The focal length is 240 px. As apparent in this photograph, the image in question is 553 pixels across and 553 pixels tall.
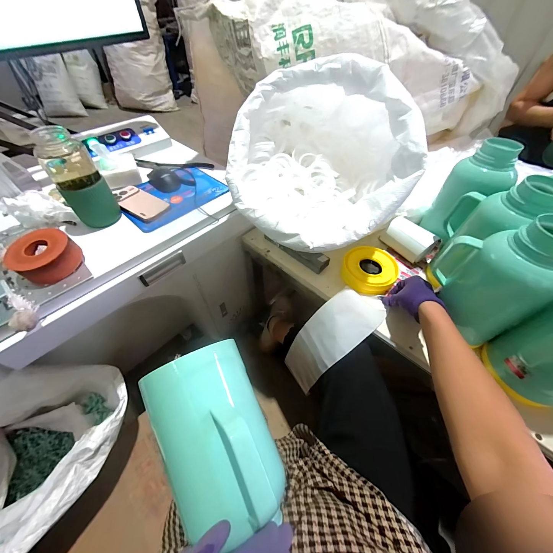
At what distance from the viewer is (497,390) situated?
319mm

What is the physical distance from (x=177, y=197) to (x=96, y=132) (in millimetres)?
383

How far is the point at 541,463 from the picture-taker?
263mm

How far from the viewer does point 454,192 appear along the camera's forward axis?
1.824 ft

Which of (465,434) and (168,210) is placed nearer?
(465,434)

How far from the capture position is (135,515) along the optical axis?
656 millimetres

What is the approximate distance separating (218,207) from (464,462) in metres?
0.634

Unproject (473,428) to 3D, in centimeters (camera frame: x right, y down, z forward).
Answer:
(25.6, 19.7, 30.7)

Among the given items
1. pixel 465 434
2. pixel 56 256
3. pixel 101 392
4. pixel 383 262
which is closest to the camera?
pixel 465 434

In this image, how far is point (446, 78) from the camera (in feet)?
1.980

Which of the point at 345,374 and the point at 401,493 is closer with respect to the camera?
the point at 401,493

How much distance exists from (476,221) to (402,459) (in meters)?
0.475

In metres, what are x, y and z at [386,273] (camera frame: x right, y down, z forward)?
(0.266, -0.007, 0.572)

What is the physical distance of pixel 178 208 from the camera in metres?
0.599

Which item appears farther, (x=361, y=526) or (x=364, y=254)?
(x=364, y=254)

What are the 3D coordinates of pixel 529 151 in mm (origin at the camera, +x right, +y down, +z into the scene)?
(982, -487, 919)

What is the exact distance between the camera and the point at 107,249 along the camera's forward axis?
0.498 m

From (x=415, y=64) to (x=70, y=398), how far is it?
135.5cm

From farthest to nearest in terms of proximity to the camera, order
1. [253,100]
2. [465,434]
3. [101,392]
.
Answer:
[101,392] > [253,100] > [465,434]

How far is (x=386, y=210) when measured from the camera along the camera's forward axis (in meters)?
0.409

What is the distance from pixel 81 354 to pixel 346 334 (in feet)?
2.562

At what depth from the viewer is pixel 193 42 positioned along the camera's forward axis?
3.059ft

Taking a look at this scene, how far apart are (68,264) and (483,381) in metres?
0.715
